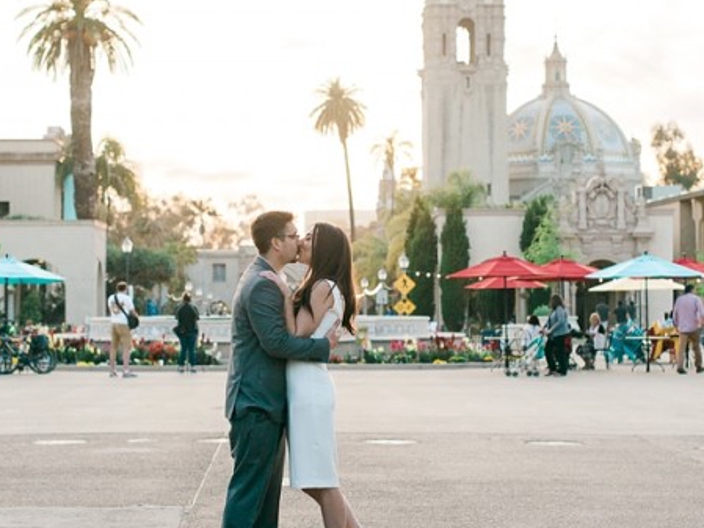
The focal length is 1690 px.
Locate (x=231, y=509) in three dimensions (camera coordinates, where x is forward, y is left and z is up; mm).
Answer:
(8493, 607, -1237)

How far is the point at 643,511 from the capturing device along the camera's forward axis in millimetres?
11657

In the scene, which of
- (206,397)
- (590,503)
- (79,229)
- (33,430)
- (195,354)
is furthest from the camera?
(79,229)

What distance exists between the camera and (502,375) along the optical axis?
112 ft

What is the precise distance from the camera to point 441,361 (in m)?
37.2

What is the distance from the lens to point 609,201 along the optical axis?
7889 cm

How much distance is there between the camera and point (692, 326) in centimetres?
3328

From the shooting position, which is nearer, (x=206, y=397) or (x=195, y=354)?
(x=206, y=397)

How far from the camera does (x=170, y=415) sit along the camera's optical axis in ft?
69.2

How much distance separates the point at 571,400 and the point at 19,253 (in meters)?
46.2

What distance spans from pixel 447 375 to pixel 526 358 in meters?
1.65

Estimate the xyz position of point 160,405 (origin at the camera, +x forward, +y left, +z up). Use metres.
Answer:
(23.41, 2.65, -1.96)

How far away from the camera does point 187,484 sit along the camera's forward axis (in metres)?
13.3

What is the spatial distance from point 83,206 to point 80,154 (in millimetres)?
4254

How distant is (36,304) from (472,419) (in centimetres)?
4623

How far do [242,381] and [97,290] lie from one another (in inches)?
2401

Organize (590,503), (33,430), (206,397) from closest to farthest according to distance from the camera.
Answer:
(590,503) < (33,430) < (206,397)

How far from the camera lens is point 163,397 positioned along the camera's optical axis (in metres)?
25.4

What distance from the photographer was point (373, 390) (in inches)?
1070

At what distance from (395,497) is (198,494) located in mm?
1485

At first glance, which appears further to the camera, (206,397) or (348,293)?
(206,397)

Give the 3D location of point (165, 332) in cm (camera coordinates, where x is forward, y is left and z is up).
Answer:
(4263, 472, -174)

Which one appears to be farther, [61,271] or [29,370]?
[61,271]
